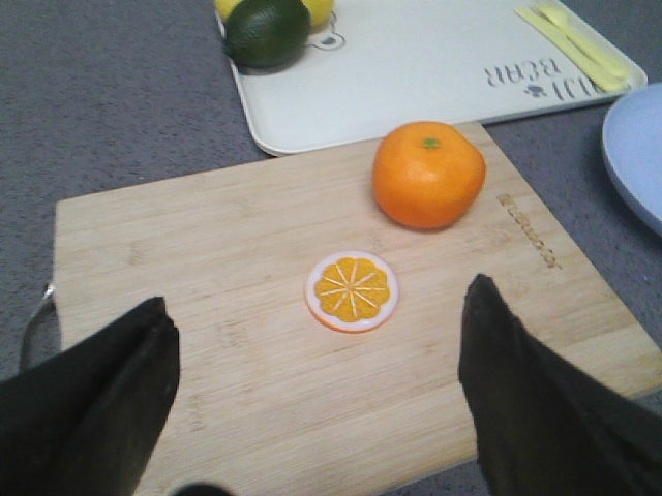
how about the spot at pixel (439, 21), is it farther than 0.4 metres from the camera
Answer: yes
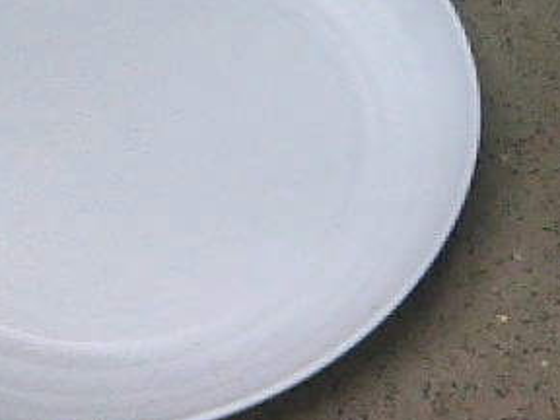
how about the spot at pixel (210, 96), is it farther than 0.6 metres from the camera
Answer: no
